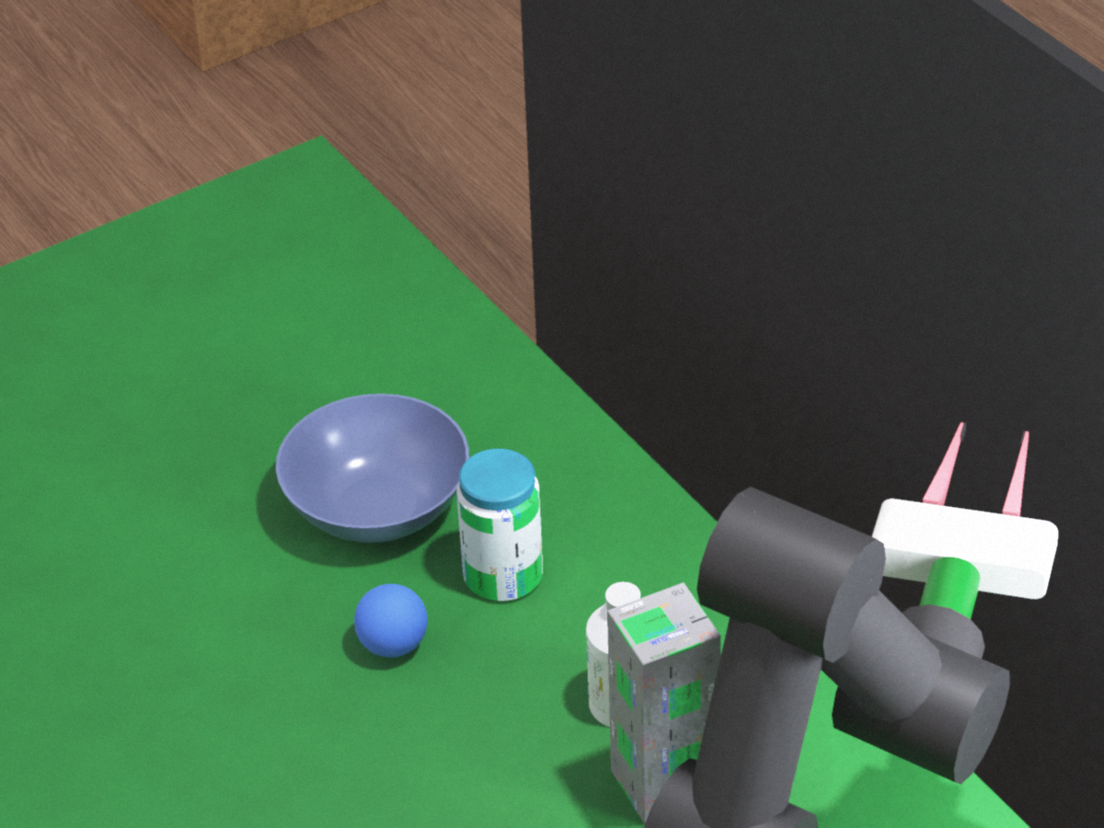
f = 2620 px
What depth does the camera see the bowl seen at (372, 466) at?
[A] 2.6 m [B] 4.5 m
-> A
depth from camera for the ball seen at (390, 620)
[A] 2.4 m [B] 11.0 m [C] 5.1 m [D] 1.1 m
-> A
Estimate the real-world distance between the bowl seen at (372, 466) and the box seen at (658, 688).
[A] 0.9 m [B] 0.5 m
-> B
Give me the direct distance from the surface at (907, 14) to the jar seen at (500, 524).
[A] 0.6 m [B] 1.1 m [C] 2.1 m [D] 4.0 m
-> A
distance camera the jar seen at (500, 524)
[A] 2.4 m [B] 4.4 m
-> A
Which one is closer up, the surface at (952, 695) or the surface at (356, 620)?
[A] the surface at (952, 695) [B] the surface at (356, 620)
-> A
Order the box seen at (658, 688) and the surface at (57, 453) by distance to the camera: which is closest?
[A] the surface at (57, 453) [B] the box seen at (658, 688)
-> B
